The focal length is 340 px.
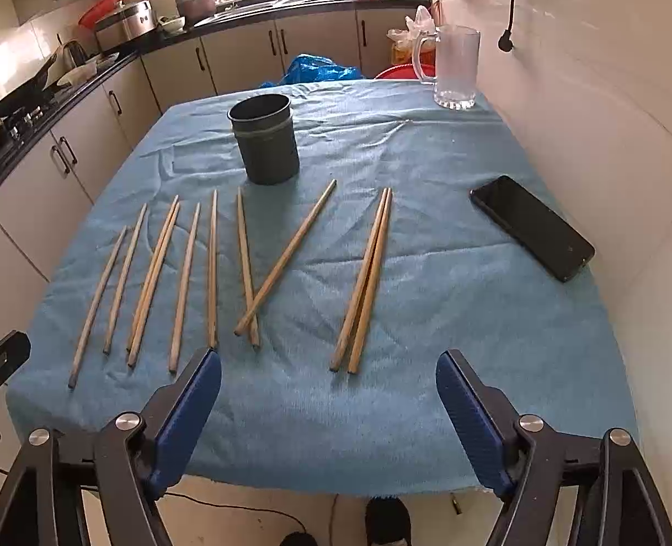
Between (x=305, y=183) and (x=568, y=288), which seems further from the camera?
(x=305, y=183)

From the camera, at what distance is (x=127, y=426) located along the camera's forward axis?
2.84 inches

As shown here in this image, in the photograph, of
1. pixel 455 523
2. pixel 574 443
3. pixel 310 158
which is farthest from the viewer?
pixel 455 523

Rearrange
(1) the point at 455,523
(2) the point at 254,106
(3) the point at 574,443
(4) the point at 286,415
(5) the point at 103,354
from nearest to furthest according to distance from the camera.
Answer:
(3) the point at 574,443 → (4) the point at 286,415 → (5) the point at 103,354 → (2) the point at 254,106 → (1) the point at 455,523

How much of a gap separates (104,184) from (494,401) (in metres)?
1.527

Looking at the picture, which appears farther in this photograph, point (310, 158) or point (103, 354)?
point (310, 158)

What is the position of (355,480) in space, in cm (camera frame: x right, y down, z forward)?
(1.5, 15.5, 21.9)

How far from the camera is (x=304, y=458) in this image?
0.228 meters

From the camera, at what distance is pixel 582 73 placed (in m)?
0.387

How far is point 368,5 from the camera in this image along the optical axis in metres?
1.136

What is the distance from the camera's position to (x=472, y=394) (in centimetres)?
9.3

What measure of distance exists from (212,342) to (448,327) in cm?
21.3

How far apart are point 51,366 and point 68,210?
3.221 ft

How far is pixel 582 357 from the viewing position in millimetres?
250

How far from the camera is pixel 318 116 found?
545 mm

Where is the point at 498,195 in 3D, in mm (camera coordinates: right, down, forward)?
(203, -95, 380)

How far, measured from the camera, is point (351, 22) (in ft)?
3.968

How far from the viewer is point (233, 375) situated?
27.5cm

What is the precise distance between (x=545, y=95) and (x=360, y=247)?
0.549 meters

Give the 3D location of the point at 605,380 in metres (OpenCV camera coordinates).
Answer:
(0.253, 0.103, 0.231)

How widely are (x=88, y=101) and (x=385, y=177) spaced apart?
4.297ft

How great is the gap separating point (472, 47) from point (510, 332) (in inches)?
18.67

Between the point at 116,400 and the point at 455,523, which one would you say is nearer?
the point at 116,400
